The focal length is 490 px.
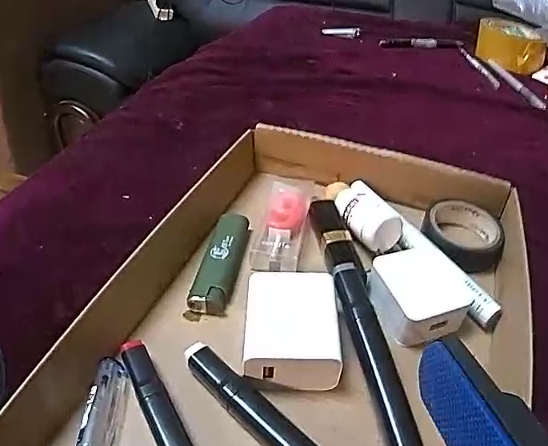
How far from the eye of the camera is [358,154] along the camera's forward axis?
0.343m

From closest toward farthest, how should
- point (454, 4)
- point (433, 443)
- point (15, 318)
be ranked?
point (433, 443) → point (15, 318) → point (454, 4)

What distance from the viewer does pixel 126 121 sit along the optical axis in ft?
1.394

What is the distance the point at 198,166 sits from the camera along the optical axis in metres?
0.379

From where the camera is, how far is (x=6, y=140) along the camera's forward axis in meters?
1.252

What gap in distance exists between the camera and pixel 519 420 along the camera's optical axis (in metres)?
0.077

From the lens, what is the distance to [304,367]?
21.5cm

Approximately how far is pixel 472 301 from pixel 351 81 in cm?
33.8

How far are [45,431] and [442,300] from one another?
20.6cm

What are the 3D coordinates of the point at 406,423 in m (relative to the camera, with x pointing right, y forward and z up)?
(0.061, 0.201, -0.089)

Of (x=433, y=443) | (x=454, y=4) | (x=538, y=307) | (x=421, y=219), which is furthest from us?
(x=454, y=4)

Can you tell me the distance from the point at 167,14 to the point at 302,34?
1052mm

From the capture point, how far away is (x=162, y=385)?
0.213 m

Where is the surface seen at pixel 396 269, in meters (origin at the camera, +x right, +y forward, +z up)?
(0.067, 0.263, -0.025)

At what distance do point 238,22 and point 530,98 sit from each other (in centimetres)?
115.7

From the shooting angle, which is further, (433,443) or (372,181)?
(372,181)

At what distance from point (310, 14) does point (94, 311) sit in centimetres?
65.1

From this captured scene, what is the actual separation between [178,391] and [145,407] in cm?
2.3

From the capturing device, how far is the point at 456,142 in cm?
43.2

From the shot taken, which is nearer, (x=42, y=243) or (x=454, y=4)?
(x=42, y=243)

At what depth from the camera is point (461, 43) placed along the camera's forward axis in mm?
656

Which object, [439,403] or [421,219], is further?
[421,219]

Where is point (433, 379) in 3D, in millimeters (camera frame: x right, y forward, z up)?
(38, 107, -36)
